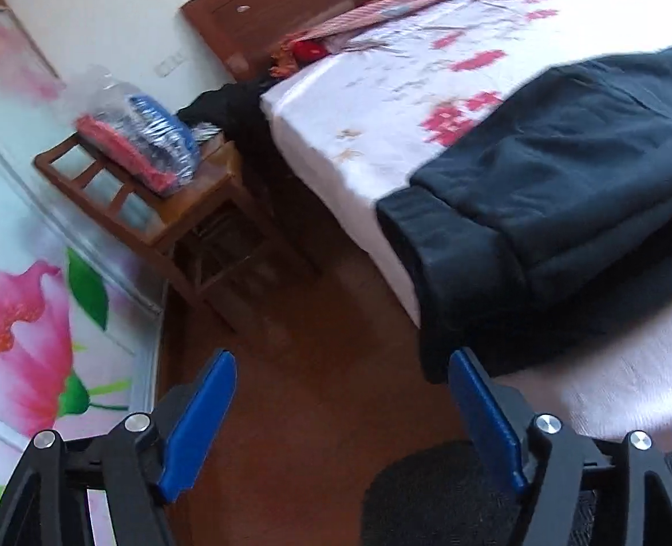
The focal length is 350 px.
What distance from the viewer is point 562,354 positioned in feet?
0.549

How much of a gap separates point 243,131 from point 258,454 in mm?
1218

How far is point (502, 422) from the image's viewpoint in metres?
0.072

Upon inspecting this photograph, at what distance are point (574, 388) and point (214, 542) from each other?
3.153ft

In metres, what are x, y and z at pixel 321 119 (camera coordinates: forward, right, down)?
(0.642, -0.029, -0.298)

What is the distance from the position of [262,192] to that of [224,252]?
0.315m

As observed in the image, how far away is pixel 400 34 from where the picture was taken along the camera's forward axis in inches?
34.89

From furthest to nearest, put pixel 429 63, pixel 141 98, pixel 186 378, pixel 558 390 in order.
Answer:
1. pixel 186 378
2. pixel 141 98
3. pixel 429 63
4. pixel 558 390

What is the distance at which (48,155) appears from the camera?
2.368ft

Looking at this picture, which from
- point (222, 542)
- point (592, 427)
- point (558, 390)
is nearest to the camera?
point (592, 427)

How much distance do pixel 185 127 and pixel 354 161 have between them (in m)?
0.972

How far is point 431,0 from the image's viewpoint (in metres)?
0.966

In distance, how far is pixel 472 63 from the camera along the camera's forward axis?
490 mm

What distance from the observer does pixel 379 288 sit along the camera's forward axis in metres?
1.000

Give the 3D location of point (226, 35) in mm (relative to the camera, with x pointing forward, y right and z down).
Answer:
(1476, -579, -1235)

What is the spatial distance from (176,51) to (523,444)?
6.917 ft

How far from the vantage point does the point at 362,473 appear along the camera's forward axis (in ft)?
2.238

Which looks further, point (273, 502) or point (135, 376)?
point (135, 376)

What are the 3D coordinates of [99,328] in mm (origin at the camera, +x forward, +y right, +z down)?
(961, -777, 187)

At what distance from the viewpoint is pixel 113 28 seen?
1295 mm

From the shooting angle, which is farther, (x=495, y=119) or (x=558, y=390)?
(x=495, y=119)

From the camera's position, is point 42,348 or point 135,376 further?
point 135,376

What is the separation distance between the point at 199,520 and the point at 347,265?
912 mm
